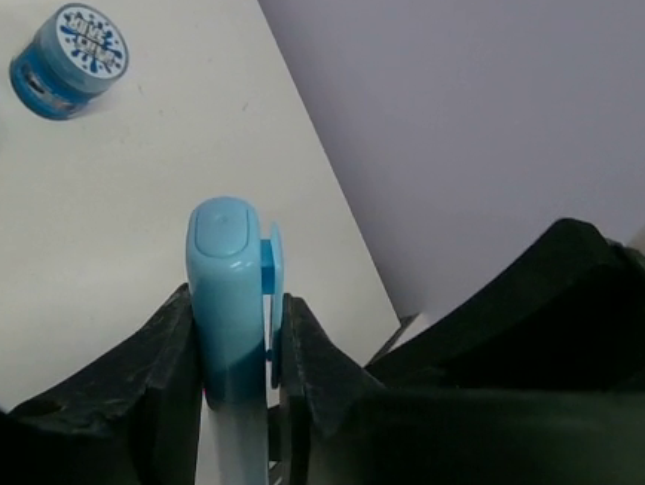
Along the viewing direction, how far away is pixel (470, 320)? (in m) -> Approx. 0.170 m.
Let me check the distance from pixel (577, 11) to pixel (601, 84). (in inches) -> Approx. 3.1 in.
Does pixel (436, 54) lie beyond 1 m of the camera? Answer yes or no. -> No.
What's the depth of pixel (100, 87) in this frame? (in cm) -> Approx. 42.3 cm.
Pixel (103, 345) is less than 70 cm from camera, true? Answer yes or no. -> Yes.
